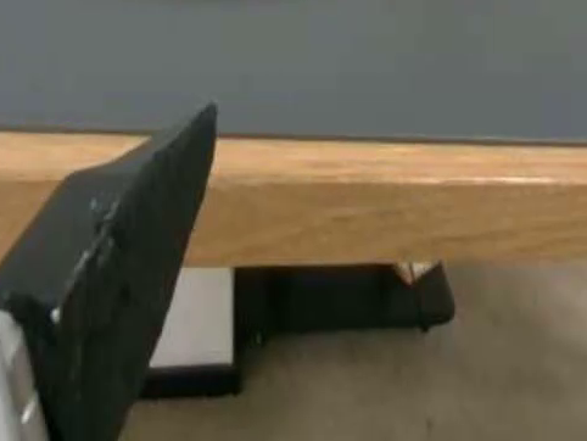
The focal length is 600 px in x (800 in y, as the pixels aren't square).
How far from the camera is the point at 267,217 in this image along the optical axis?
0.616 feet

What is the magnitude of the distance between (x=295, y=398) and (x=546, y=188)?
988 millimetres

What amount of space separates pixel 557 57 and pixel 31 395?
0.733 feet

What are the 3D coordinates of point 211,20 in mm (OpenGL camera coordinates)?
(-32, 60, -242)

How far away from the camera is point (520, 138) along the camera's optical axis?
0.645 feet

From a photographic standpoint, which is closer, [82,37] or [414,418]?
[82,37]

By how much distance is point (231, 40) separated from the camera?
9.10 inches

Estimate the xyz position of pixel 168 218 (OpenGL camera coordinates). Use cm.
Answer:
(-2.2, 0.1, -11.3)

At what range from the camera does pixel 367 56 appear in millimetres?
229

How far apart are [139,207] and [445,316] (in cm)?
118.2

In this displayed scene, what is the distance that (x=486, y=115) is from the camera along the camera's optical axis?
0.672 ft

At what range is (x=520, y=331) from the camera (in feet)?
4.114

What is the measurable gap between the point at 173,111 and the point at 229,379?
3.192ft

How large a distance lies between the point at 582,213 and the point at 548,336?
1168mm

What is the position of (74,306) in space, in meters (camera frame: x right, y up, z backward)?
(-0.028, -0.008, -0.086)

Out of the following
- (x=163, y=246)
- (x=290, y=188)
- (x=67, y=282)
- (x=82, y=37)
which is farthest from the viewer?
(x=82, y=37)

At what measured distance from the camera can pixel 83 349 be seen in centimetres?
8.9

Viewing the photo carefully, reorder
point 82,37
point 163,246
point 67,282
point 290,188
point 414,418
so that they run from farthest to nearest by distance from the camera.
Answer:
point 414,418 → point 82,37 → point 290,188 → point 163,246 → point 67,282

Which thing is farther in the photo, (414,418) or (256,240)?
(414,418)

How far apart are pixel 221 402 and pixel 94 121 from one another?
980mm

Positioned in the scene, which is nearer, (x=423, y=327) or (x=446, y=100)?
(x=446, y=100)

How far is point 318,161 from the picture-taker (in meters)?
0.186

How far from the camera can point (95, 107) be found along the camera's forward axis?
19.5 centimetres
